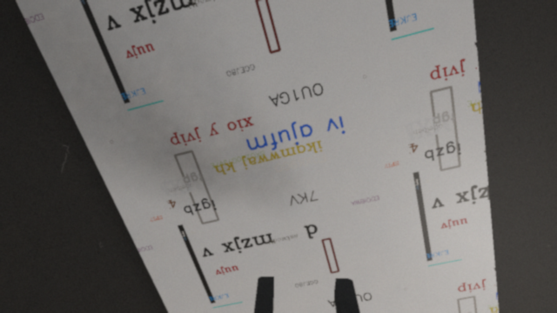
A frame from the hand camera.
Q1. If the end effector travels 0.8 inches straight along where it's pointed, does it stop short of the book?
A1. Yes.

Q2. Figure out the three-component gripper-frame offset to the surface at (x=181, y=115).
A2. Left: 2.0 inches, then up: 2.0 inches, then forward: 1.6 inches.

Q3. how far to the surface at (x=98, y=209) from the fingertips
A3. 4.9 inches.

